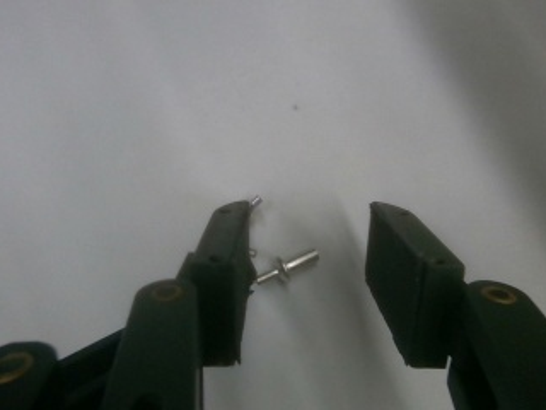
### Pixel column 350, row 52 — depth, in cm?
Around 12.9 centimetres

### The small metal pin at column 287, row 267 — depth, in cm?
Around 11.8 centimetres

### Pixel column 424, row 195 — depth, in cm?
Around 12.0 centimetres

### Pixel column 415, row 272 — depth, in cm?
Around 7.0 centimetres

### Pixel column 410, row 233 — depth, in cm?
Around 7.9 centimetres

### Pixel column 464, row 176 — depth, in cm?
Around 12.1 centimetres

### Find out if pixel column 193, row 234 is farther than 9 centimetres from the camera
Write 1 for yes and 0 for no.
1

